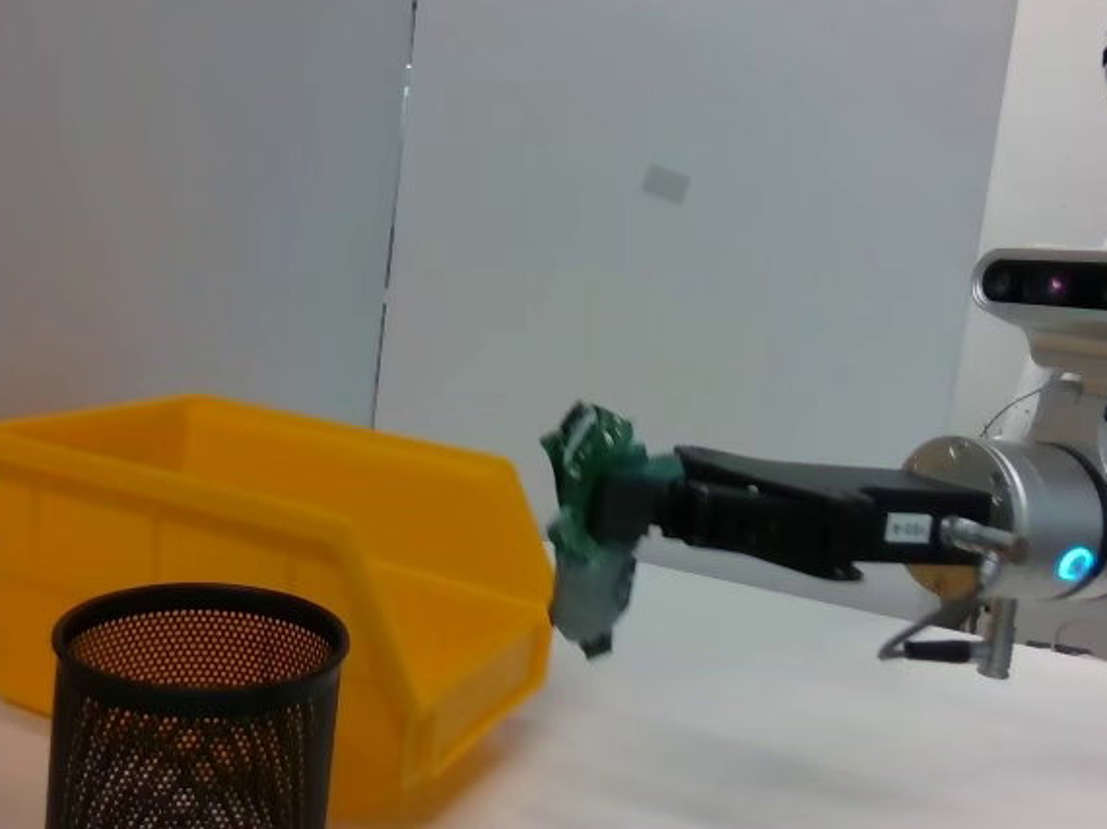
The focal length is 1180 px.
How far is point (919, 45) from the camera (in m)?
0.758
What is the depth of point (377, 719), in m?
0.420
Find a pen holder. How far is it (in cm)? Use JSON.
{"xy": [193, 692], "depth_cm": 30.5}
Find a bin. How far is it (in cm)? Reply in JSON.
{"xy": [404, 536], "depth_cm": 55.6}
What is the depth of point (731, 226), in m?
0.803
